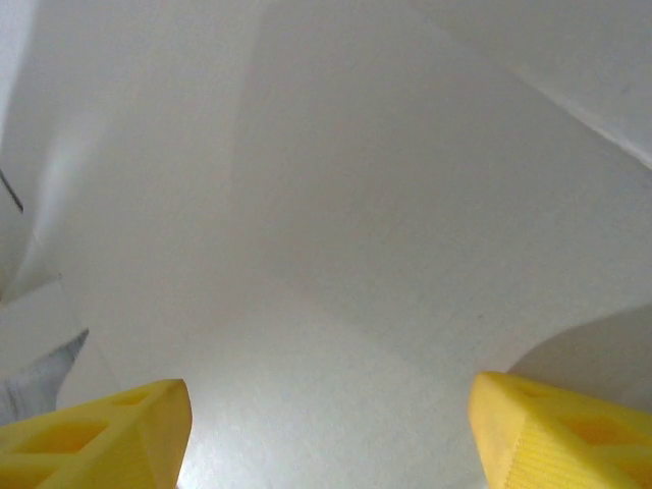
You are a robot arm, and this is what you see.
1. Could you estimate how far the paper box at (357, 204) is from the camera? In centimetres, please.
It's roughly 11.1 cm from the lens.
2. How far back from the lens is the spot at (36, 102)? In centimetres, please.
Estimated at 21.3 cm.
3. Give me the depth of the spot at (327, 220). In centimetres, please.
The camera is 11.7 cm from the spot at (327, 220).
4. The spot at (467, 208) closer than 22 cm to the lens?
Yep
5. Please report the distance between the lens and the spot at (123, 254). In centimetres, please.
Its depth is about 17.5 cm.
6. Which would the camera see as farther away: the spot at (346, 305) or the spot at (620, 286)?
The farther one is the spot at (346, 305).
